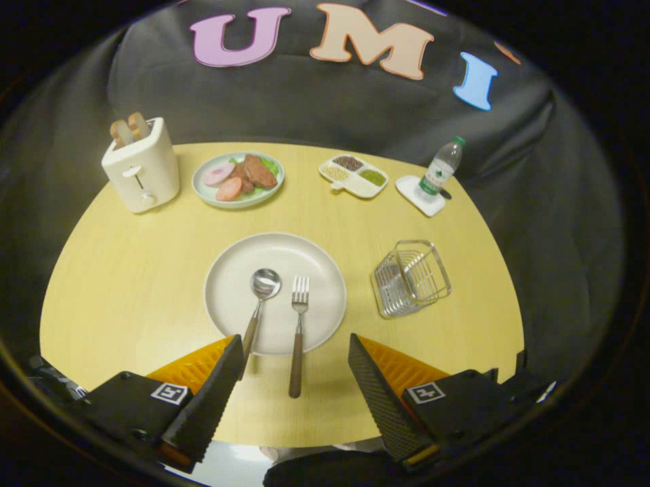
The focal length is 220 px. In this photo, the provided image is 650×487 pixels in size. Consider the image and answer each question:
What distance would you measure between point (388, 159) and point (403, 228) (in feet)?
1.128

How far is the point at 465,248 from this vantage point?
1.574 ft

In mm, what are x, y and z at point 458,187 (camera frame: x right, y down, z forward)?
(498, -241, 688)

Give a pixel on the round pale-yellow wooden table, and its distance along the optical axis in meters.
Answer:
(136, 285), 0.260 meters

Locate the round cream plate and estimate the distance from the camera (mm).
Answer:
[231, 270], 310 mm

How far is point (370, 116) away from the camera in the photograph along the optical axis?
1.896 ft

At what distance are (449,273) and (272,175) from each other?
0.447 m

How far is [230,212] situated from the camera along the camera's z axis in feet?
1.291

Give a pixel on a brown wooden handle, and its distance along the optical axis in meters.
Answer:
[250,335], 0.237 meters

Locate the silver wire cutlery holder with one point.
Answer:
(410, 277)

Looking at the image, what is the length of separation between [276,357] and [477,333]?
0.381m

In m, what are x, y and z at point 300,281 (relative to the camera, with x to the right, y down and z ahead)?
(-0.037, 0.066, 0.329)

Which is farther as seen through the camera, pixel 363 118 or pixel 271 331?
pixel 363 118

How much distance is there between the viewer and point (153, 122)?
289 mm

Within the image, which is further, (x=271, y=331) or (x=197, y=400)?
(x=271, y=331)

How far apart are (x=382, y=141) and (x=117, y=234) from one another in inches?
31.70

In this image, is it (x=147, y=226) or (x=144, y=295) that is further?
(x=147, y=226)

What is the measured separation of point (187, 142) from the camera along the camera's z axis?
1.886 feet

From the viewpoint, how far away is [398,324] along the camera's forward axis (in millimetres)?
317

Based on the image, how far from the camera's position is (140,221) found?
13.06 inches

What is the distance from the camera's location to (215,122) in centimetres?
53.4
